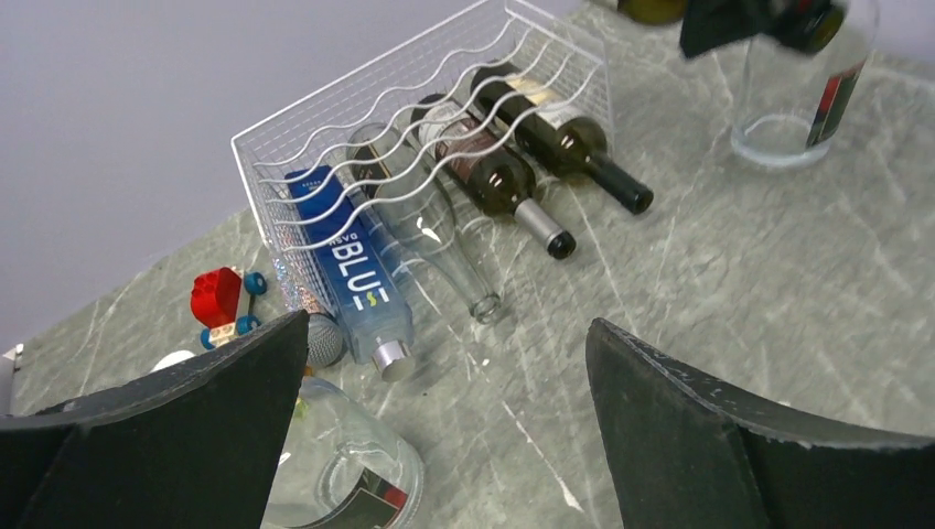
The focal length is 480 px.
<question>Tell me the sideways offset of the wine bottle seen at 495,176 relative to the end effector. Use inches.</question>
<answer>1.3 inches to the right.</answer>
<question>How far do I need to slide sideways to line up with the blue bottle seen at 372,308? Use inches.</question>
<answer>3.2 inches to the left.</answer>
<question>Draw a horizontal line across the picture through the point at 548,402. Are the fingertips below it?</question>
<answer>No.</answer>
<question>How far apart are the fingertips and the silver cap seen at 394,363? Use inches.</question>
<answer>Approx. 11.0 inches.</answer>
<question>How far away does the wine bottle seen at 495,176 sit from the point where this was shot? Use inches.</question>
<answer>Approx. 20.0 inches.</answer>
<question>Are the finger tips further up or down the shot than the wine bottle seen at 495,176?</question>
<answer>Down.</answer>
